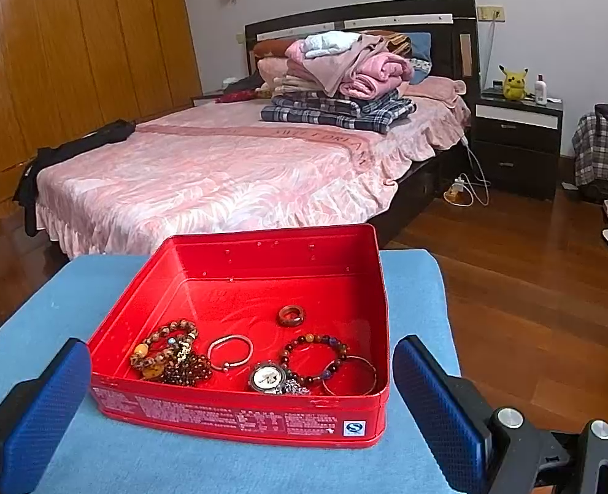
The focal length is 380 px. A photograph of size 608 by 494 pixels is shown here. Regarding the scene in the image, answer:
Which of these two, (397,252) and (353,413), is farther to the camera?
(397,252)

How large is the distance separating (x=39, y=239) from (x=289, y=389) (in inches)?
96.04

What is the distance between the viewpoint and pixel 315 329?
1.224 ft

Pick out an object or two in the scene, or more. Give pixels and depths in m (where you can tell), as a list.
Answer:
- red tin box [230,419]: 0.246 m
- pink bed [230,177]: 0.982 m
- brown ring [291,316]
- silver bangle [231,351]
- watch [268,377]: 0.303 m
- dark bead bracelet [313,358]

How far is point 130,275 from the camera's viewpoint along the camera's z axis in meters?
0.498

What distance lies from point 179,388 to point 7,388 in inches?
10.07

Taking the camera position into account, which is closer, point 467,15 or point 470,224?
point 470,224

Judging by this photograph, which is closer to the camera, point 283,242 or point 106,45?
point 283,242

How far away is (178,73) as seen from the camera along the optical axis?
3.330 meters

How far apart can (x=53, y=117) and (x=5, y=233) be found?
3.517ft

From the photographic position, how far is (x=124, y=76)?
9.534 feet

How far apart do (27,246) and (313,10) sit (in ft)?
8.560

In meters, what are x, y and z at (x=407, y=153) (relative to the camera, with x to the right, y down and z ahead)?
(0.424, -0.368, 1.445)

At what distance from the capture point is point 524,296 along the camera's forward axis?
1.110 m

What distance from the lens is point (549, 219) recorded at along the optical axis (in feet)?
4.925

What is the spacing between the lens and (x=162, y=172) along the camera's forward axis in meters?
1.076

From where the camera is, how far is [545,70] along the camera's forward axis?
1645 millimetres

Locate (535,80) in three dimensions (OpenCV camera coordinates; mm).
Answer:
(1250, -825, 1555)
